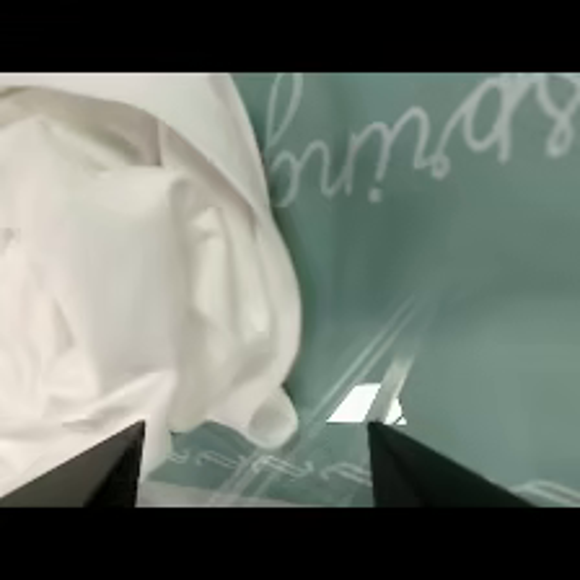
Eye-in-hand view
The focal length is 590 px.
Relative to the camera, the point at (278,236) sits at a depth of 194mm.
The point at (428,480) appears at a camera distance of 148mm.
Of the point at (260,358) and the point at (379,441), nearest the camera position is the point at (379,441).
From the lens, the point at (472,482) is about 144mm away.
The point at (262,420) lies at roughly 237mm from the camera.
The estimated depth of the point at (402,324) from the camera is 186mm.
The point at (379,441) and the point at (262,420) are 65mm apart.
